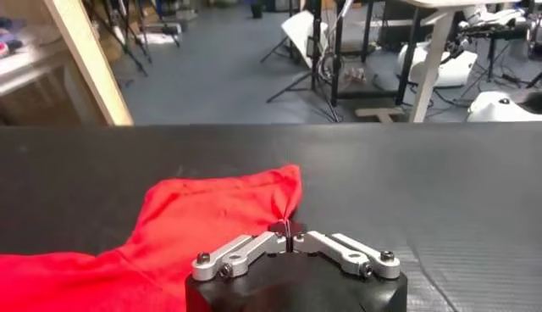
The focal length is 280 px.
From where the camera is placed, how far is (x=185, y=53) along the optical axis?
11.538ft

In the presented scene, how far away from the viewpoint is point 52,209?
0.26m

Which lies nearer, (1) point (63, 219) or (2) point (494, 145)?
(1) point (63, 219)

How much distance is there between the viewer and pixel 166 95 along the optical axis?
2.53 m

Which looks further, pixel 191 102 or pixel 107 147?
pixel 191 102

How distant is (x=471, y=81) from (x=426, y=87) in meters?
1.41

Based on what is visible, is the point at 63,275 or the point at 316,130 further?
the point at 316,130

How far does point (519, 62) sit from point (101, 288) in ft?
11.47

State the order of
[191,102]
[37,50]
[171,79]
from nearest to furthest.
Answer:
1. [37,50]
2. [191,102]
3. [171,79]

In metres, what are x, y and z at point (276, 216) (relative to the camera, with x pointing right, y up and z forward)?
(0.004, -0.049, 0.251)

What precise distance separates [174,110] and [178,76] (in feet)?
2.63

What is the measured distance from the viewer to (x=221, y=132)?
0.35 meters

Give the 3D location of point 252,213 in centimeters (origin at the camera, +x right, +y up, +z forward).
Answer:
(-1.8, -4.7, 25.1)

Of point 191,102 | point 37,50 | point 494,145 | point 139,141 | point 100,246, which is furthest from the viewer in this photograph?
point 191,102

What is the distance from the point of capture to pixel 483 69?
7.918 feet

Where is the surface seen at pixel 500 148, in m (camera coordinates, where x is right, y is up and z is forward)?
(0.238, 0.013, 0.288)

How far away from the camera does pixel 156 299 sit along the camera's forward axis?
0.21 metres

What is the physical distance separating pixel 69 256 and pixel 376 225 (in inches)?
9.35

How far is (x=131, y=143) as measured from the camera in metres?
0.34

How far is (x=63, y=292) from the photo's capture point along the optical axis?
0.22 meters

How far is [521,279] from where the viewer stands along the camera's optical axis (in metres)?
0.18

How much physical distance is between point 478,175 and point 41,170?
17.82 inches

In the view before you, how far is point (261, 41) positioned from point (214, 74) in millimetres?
1262
